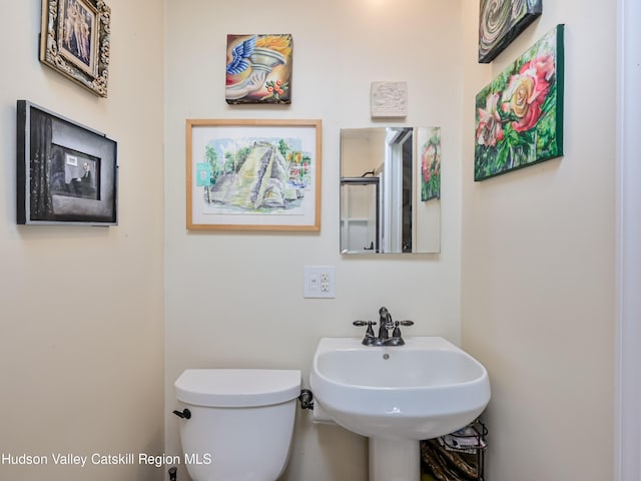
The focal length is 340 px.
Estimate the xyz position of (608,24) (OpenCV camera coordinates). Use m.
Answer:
(0.59, -0.45, 0.69)

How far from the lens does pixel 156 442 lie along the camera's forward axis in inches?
53.8

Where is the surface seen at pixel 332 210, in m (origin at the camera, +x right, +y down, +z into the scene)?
(0.05, -0.12, 1.40)

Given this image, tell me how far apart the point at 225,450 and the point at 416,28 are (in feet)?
5.74

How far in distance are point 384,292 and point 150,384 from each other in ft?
3.26

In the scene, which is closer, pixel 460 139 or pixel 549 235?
pixel 549 235

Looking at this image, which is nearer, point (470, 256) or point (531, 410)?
point (531, 410)

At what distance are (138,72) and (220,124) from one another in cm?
32

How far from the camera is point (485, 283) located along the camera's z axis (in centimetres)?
120

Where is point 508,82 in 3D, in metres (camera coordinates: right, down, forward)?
(0.57, -0.48, 1.02)

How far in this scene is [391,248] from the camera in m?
1.38

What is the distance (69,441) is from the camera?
0.90 metres

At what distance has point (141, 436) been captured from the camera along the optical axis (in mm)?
1250

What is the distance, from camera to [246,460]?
115cm

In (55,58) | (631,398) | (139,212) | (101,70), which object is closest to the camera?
(631,398)

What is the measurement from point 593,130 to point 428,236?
71 cm

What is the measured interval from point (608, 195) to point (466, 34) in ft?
3.19

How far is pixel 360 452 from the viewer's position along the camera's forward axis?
1.39 metres

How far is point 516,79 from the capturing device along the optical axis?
0.97 meters

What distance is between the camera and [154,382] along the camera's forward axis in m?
1.34

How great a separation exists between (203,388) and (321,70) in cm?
130

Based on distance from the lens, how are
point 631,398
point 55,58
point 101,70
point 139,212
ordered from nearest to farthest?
1. point 631,398
2. point 55,58
3. point 101,70
4. point 139,212

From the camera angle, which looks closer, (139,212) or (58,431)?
(58,431)
